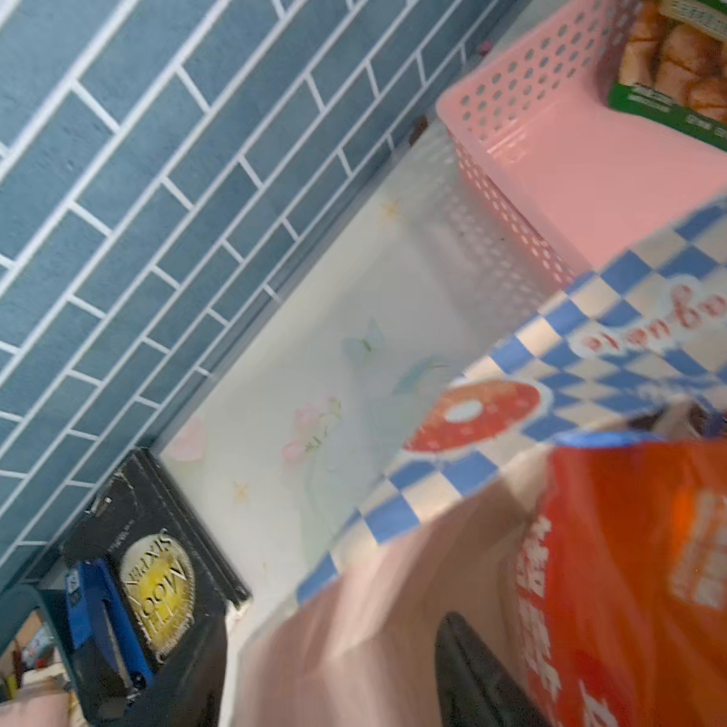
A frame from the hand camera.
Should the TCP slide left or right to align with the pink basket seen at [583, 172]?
Right, no doubt.
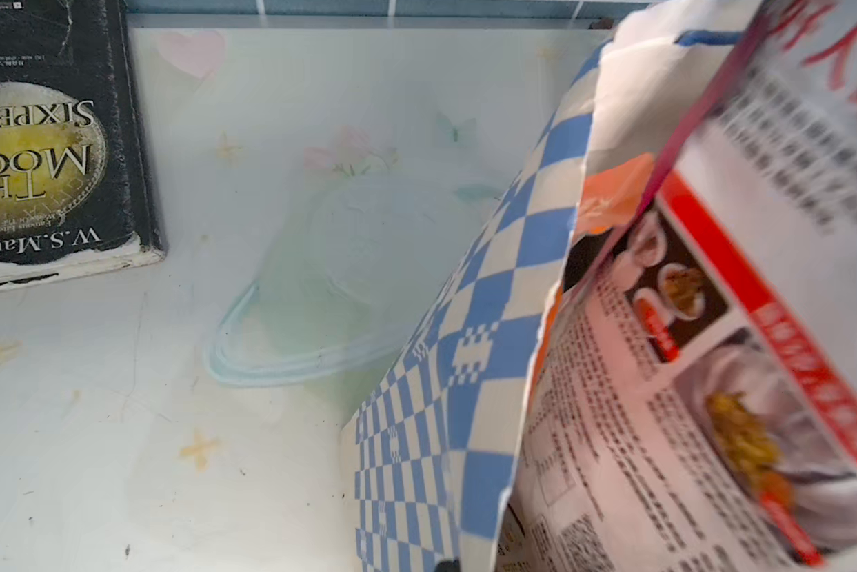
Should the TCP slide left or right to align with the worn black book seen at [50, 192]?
Left, no doubt.
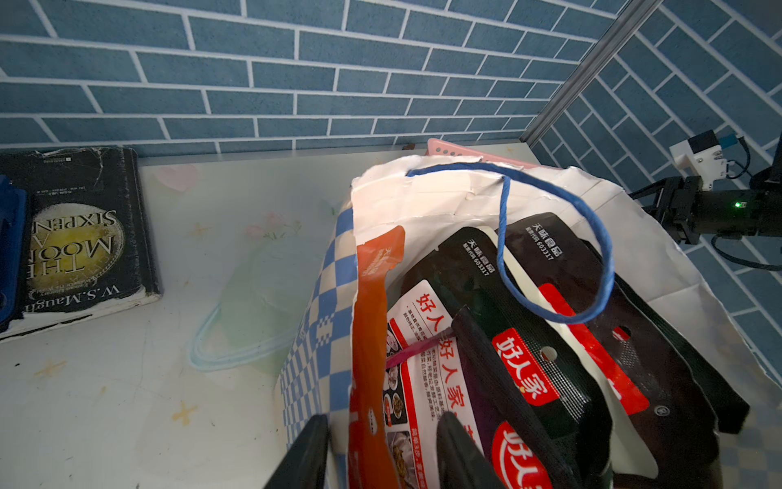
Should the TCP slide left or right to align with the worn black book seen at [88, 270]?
Left, no doubt.
